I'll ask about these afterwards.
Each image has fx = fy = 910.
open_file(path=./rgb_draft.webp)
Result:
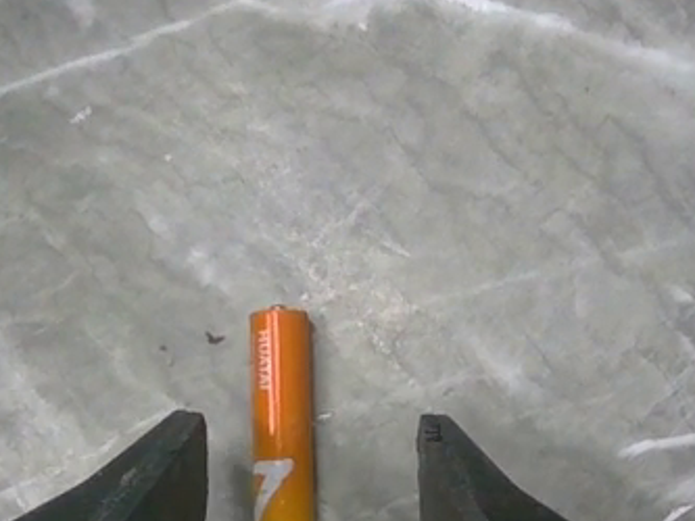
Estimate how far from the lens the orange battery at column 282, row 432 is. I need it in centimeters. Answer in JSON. {"result_cm": 15.4}
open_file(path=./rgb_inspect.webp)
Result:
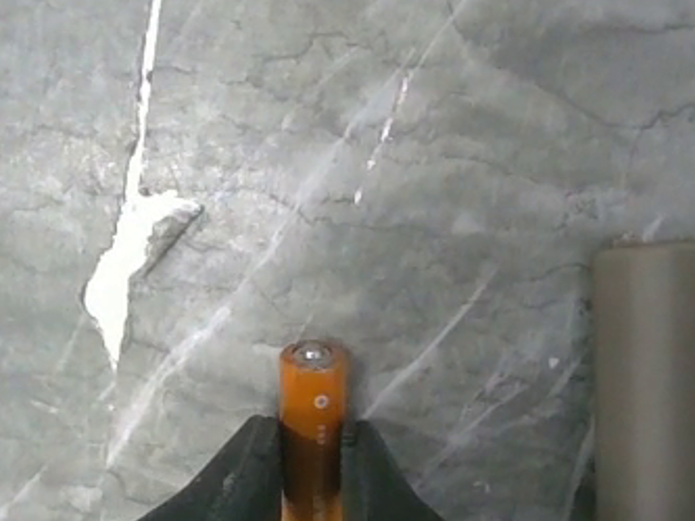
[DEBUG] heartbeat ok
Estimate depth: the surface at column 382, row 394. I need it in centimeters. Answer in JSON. {"result_cm": 14.8}
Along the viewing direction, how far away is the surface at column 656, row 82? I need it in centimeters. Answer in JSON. {"result_cm": 12.5}
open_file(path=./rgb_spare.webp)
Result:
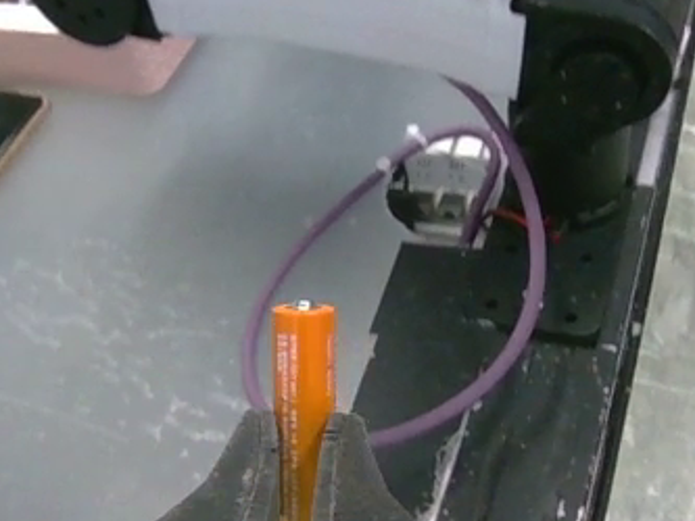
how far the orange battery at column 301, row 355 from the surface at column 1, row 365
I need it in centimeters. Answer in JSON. {"result_cm": 41.1}
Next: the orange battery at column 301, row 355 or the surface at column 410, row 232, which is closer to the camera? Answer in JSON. {"result": "orange battery at column 301, row 355"}
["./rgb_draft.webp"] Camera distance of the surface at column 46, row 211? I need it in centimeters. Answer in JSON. {"result_cm": 17.6}
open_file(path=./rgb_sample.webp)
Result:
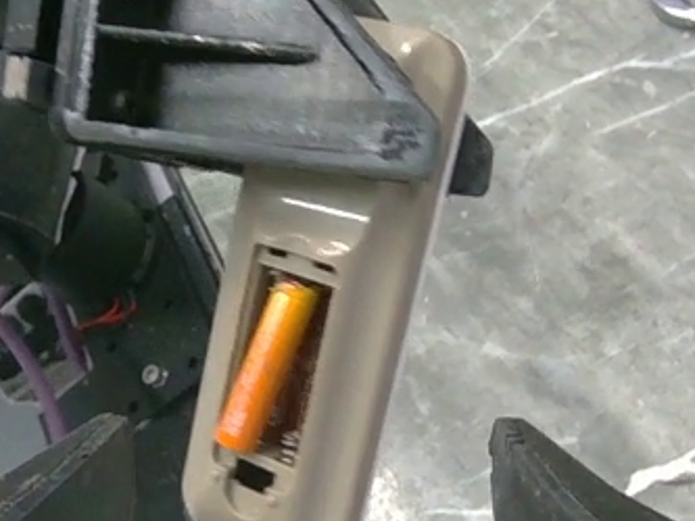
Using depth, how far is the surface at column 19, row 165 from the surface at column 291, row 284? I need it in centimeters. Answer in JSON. {"result_cm": 22.9}
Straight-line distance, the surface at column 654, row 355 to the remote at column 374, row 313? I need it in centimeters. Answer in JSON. {"result_cm": 20.0}
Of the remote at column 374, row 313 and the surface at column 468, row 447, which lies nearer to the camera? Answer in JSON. {"result": "remote at column 374, row 313"}
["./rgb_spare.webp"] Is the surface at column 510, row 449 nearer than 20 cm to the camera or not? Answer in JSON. {"result": false}
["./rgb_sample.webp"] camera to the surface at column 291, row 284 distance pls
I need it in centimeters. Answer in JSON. {"result_cm": 21.2}
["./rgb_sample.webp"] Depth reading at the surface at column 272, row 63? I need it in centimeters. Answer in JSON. {"result_cm": 20.0}
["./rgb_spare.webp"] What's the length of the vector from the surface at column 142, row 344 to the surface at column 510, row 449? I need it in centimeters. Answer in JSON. {"result_cm": 20.8}
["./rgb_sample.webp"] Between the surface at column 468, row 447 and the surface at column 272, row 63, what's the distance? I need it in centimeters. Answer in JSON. {"result_cm": 23.2}
